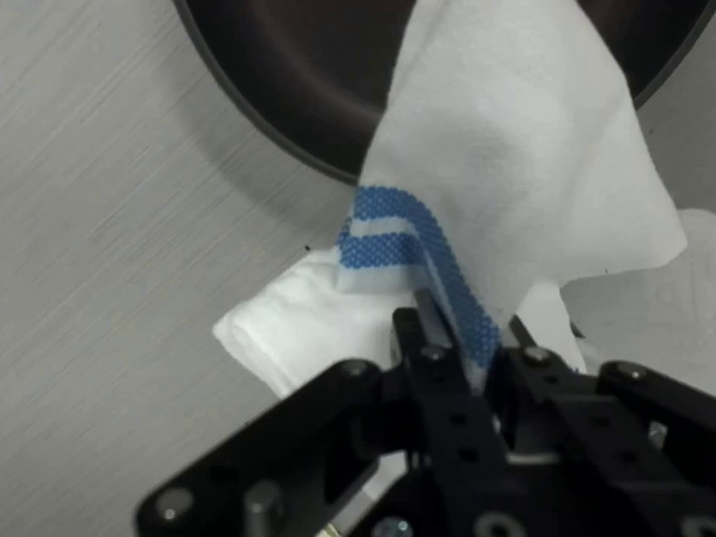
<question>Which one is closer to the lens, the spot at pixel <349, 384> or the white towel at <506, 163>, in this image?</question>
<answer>spot at pixel <349, 384></answer>
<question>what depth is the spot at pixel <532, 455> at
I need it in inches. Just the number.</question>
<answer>4.5</answer>
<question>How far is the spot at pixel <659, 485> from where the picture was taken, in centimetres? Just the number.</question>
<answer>8.2</answer>
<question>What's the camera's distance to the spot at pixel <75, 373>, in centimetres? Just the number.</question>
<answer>43.9</answer>
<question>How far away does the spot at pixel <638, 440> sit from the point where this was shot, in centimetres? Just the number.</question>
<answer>9.4</answer>
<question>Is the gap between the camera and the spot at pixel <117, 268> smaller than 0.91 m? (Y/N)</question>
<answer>Y</answer>
